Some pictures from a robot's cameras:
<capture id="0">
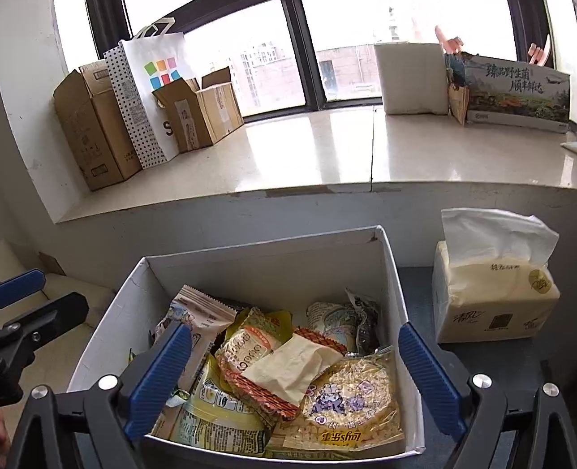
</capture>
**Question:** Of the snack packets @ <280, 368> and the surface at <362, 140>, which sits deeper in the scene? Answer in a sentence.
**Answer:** That would be the surface at <362, 140>.

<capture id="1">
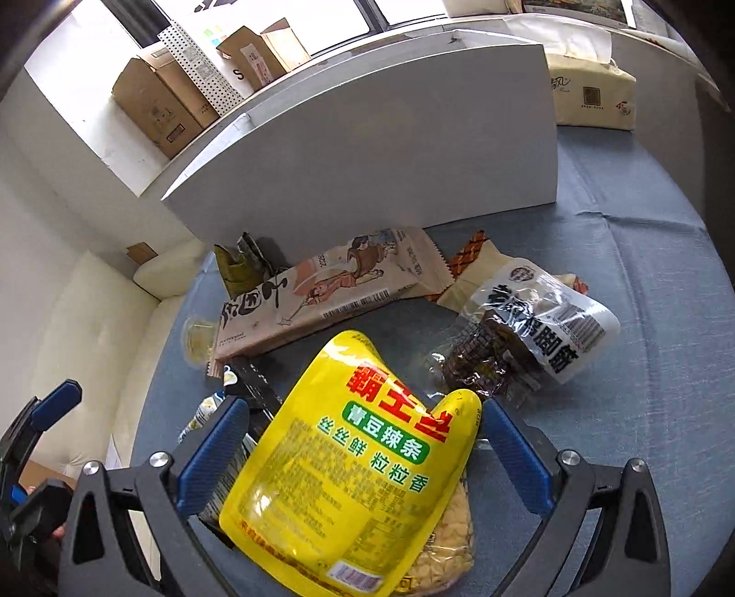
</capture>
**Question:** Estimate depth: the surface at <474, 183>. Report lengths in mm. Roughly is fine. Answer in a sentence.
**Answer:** It's roughly 160mm from the lens.

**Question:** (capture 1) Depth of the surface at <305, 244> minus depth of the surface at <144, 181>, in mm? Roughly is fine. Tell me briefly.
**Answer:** Roughly -408mm.

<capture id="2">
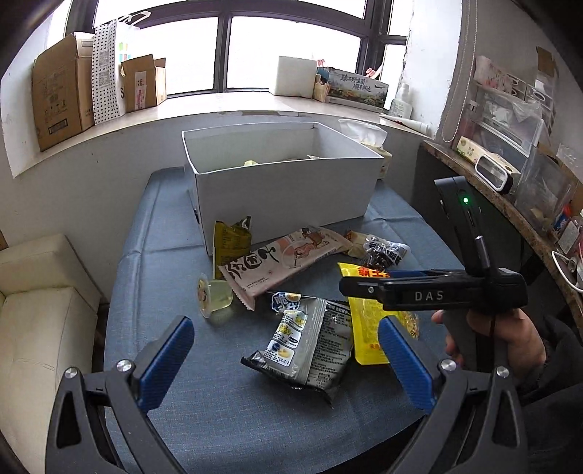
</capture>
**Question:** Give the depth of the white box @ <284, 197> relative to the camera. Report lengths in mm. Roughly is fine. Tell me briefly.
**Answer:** Around 279mm.

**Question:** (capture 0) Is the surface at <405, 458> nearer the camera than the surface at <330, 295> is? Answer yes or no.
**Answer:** yes

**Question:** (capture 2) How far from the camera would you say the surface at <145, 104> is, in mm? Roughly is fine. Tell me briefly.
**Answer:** Somewhere near 544mm.

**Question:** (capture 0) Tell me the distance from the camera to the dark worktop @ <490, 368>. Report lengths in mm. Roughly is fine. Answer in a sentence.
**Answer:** It's about 206mm away.

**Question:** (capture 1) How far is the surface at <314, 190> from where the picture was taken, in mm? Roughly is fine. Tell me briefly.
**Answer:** 173mm.

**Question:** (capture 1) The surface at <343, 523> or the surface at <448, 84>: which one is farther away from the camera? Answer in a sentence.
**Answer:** The surface at <448, 84> sits farther back.

